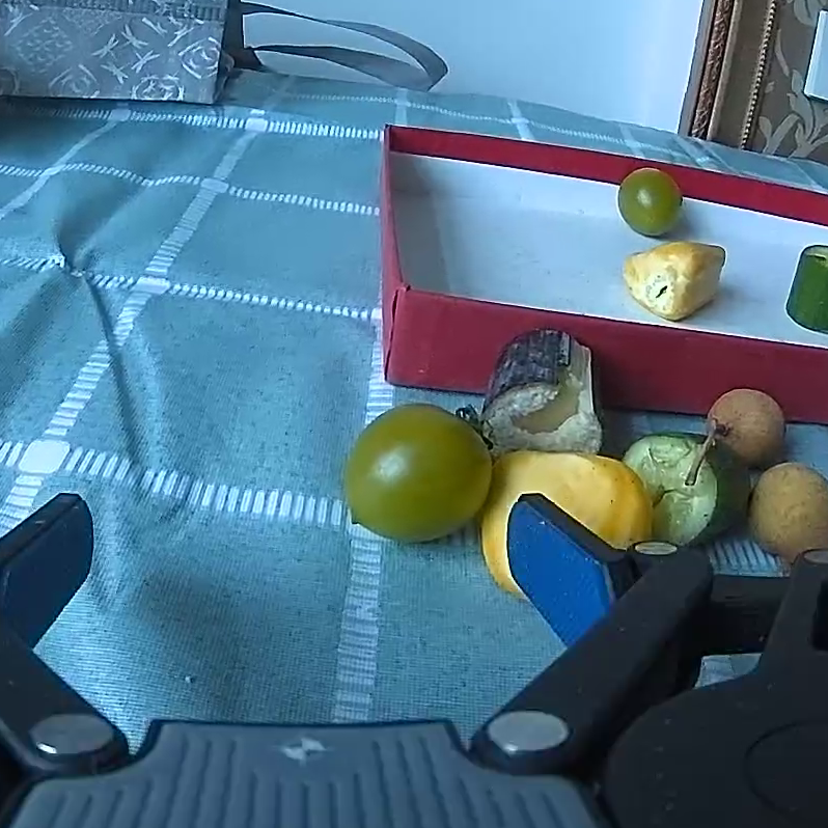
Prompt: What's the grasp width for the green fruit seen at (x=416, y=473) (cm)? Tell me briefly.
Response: About 3.4 centimetres, judging by the image.

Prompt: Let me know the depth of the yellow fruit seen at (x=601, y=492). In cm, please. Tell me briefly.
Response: Depth: 17.1 centimetres.

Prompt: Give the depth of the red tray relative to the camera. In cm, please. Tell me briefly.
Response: Somewhere near 34.9 centimetres.

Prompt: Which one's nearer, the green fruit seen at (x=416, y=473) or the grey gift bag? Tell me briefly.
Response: That would be the green fruit.

